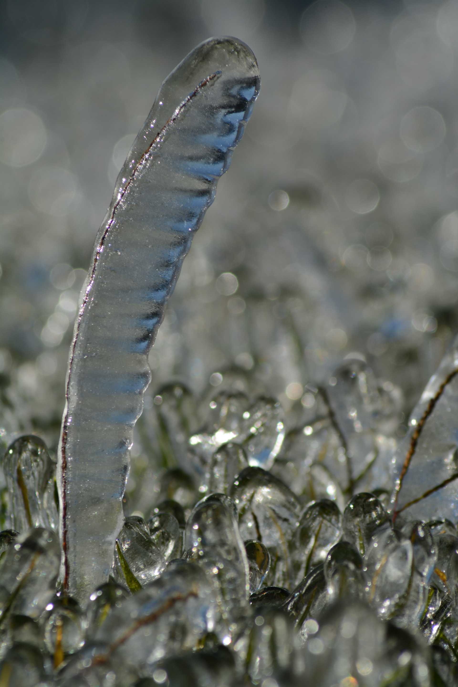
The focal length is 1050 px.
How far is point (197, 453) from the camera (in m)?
0.221
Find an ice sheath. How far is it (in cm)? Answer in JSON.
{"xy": [140, 293], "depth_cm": 17.0}
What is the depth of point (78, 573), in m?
0.173
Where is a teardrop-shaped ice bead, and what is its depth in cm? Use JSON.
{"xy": [220, 558], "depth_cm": 16.3}
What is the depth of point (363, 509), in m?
0.180
